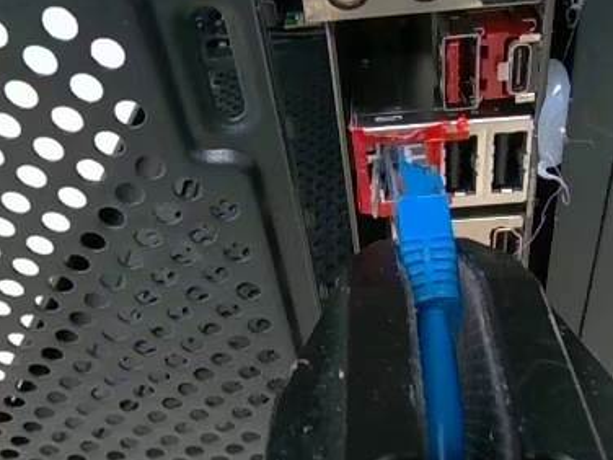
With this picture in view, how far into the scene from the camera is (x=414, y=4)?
0.101 meters

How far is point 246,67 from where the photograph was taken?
0.108 meters

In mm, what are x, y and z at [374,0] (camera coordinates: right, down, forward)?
(11, -37, 100)

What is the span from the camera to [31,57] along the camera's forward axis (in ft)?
0.339

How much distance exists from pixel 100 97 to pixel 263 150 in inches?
1.15

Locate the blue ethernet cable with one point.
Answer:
(424, 238)

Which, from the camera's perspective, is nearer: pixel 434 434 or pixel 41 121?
pixel 434 434

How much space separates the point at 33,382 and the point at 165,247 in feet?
0.179

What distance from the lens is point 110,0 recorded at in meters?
0.097

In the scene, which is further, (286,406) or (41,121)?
(41,121)

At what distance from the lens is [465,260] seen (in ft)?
0.279

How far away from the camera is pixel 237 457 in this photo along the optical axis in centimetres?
17.8

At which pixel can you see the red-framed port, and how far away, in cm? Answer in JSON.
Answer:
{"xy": [369, 150], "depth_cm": 12.1}

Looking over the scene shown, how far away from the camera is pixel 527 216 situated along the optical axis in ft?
0.430

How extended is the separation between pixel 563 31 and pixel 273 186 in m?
0.060

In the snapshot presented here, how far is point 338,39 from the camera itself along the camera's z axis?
11.0 cm

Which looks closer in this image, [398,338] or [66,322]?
[398,338]

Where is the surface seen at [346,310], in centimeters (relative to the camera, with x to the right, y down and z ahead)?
(0.5, 0.9, 7.3)

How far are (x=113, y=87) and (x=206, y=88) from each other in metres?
0.015
